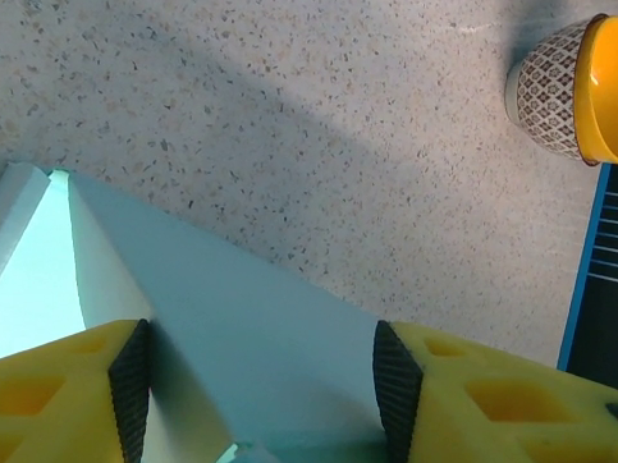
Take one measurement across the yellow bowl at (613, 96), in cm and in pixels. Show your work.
True size ≈ 11.0 cm
Edges: (614, 17), (614, 163)
Apparent size = 163 − 17 = 146 px
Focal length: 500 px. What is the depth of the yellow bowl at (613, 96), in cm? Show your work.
Distance from the camera = focal length × true size ÷ apparent size = 500 × 11.0 ÷ 146 = 37.7 cm
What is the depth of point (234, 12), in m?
0.23
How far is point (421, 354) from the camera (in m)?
0.07
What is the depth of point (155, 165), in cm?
20.7
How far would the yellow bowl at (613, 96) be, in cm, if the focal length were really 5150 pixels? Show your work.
Distance from the camera = focal length × true size ÷ apparent size = 5150 × 11.0 ÷ 146 = 388.0 cm
